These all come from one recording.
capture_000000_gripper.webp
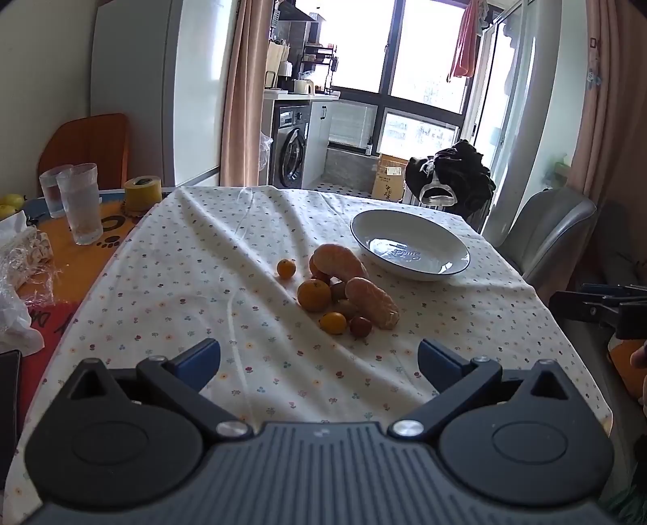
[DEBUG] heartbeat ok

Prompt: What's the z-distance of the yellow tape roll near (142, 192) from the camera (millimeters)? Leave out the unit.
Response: 496

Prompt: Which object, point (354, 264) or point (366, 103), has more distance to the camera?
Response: point (366, 103)

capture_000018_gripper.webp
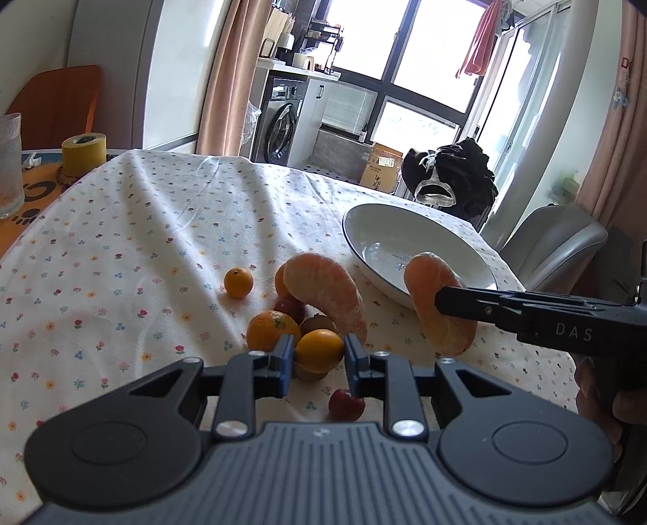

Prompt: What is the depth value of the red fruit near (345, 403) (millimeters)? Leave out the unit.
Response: 181

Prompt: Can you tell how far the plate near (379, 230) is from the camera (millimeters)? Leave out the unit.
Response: 387

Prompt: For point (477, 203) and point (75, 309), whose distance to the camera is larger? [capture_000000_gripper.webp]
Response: point (477, 203)

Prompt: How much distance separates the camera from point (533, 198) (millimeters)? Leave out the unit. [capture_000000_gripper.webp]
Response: 1116

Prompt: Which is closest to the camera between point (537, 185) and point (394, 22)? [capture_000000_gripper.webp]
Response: point (537, 185)

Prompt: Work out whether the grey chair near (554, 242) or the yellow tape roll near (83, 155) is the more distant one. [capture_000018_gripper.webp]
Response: grey chair

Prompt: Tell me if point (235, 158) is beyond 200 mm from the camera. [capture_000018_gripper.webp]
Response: Yes.

